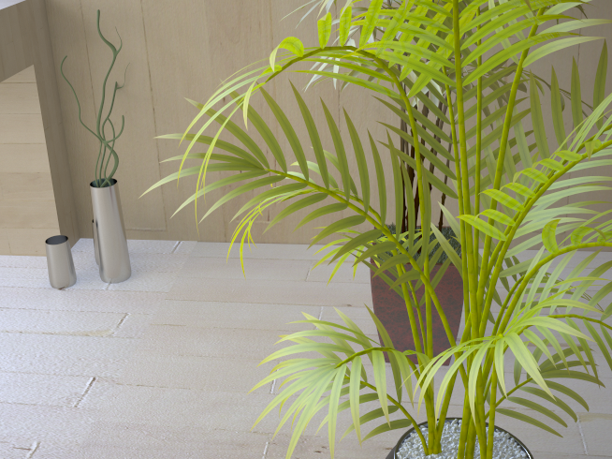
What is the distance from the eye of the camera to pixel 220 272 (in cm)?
237

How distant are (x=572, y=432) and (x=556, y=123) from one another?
0.74 m

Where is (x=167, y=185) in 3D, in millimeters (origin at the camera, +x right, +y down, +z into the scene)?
(-420, -135, 2492)

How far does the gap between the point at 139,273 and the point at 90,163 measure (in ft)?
1.29

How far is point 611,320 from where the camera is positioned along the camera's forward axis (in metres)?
2.07

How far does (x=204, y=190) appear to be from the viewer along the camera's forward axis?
0.99 meters

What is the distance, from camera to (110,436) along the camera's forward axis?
67.4 inches

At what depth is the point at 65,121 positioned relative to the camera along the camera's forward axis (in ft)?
8.03

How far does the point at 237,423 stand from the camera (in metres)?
1.74

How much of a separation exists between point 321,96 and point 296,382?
4.32 feet

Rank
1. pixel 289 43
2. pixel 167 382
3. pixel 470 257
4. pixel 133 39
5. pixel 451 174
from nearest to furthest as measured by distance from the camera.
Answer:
pixel 289 43 → pixel 470 257 → pixel 451 174 → pixel 167 382 → pixel 133 39

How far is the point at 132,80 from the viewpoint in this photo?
237 cm

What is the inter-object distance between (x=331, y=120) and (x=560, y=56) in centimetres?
130

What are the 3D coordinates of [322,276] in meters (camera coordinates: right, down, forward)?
(0.04, 0.13, 2.32)

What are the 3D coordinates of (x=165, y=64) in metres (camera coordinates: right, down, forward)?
(-0.40, -0.47, 2.33)

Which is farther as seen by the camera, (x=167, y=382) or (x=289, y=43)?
(x=167, y=382)

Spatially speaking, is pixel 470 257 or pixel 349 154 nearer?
pixel 470 257

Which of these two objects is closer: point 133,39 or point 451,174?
point 451,174

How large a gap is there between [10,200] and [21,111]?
11.4 inches

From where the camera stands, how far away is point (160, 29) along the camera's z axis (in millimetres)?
2294

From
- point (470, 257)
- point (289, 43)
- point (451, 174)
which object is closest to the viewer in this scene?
point (289, 43)

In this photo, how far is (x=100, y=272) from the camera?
2323 mm

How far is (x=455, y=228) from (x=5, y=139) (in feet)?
5.01
